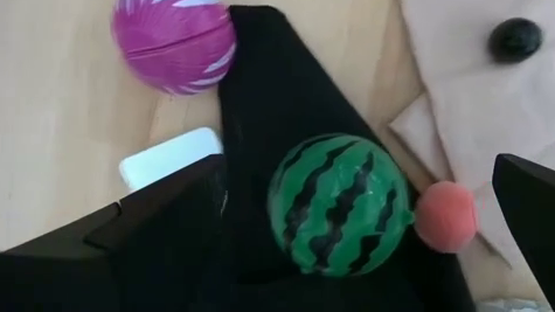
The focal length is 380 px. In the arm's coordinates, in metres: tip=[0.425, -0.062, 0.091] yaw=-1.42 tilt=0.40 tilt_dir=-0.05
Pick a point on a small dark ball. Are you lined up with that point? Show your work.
Small dark ball: pixel (515, 39)
Where the gripper would land: (346, 154)
Error right in the image ~ 0.090 m
Error up in the image ~ 0.055 m
Image right, in the arm's axes = (cos(yaw), sin(yaw)) = (cos(-1.42), sin(-1.42)) = (0.150, -0.989)
Image up, in the arm's axes = (-sin(yaw), cos(yaw)) = (0.989, 0.150)
Move = error right * image right + error up * image up = 0.090 * (0.150, -0.989) + 0.055 * (0.989, 0.150) = (0.068, -0.081) m
Target = tip + move = (0.425, -0.062) + (0.068, -0.081) = (0.493, -0.143) m
Distance to move = sqrt(0.068**2 + (-0.081)**2) = 0.106 m
Lined up (within 0.02 m)? 0.106 >= 0.02, so no
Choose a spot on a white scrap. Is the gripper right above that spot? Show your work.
White scrap: pixel (170, 159)
Where the gripper would land: (346, 154)
Error right in the image ~ -0.086 m
Error up in the image ~ -0.007 m
Image right, in the arm's axes = (cos(yaw), sin(yaw)) = (cos(-1.42), sin(-1.42)) = (0.150, -0.989)
Image up, in the arm's axes = (-sin(yaw), cos(yaw)) = (0.989, 0.150)
Move = error right * image right + error up * image up = -0.086 * (0.150, -0.989) + (-0.007) * (0.989, 0.150) = (-0.020, 0.084) m
Target = tip + move = (0.425, -0.062) + (-0.020, 0.084) = (0.405, 0.022) m
Distance to move = sqrt((-0.020)**2 + 0.084**2) = 0.086 m
Lined up (within 0.02 m)? 0.086 >= 0.02, so no
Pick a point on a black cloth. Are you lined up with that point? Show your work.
Black cloth: pixel (275, 77)
Where the gripper would land: (346, 154)
Error right in the image ~ -0.032 m
Error up in the image ~ 0.035 m
Image right, in the arm's axes = (cos(yaw), sin(yaw)) = (cos(-1.42), sin(-1.42)) = (0.150, -0.989)
Image up, in the arm's axes = (-sin(yaw), cos(yaw)) = (0.989, 0.150)
Move = error right * image right + error up * image up = -0.032 * (0.150, -0.989) + 0.035 * (0.989, 0.150) = (0.030, 0.037) m
Target = tip + move = (0.425, -0.062) + (0.030, 0.037) = (0.455, -0.025) m
Distance to move = sqrt(0.030**2 + 0.037**2) = 0.048 m
Lined up (within 0.02 m)? 0.048 >= 0.02, so no
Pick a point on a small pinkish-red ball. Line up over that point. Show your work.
Small pinkish-red ball: pixel (446, 216)
Where the gripper would land: (346, 154)
Error right in the image ~ 0.052 m
Error up in the image ~ -0.033 m
Image right, in the arm's axes = (cos(yaw), sin(yaw)) = (cos(-1.42), sin(-1.42)) = (0.150, -0.989)
Image up, in the arm's axes = (-sin(yaw), cos(yaw)) = (0.989, 0.150)
Move = error right * image right + error up * image up = 0.052 * (0.150, -0.989) + (-0.033) * (0.989, 0.150) = (-0.025, -0.056) m
Target = tip + move = (0.425, -0.062) + (-0.025, -0.056) = (0.400, -0.118) m
Distance to move = sqrt((-0.025)**2 + (-0.056)**2) = 0.061 m
Lined up to begin with (within 0.02 m)? 0.061 >= 0.02, so no
